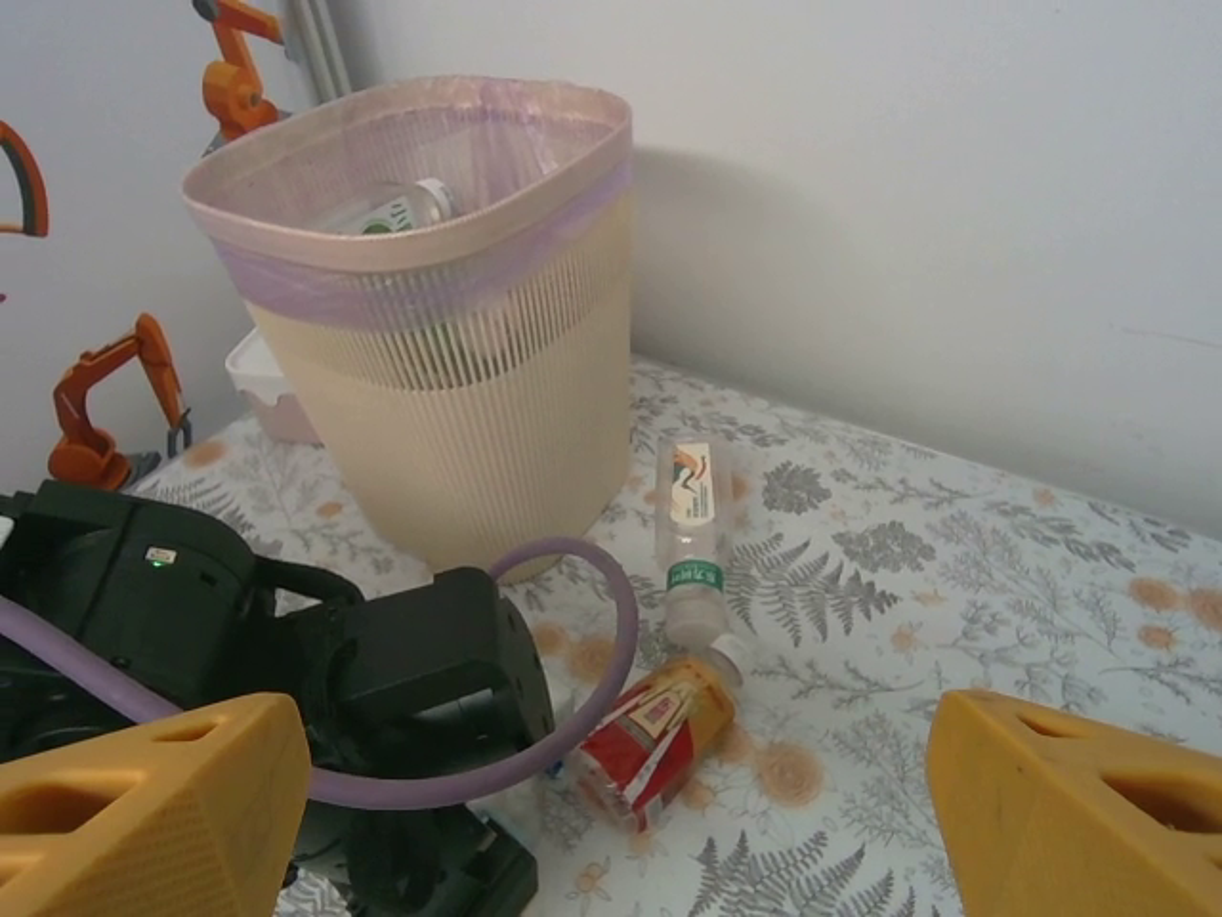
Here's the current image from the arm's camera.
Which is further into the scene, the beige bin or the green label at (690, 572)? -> The green label is more distant.
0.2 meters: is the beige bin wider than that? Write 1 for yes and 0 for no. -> 1
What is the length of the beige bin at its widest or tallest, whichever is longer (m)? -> It measures roughly 0.362 meters.
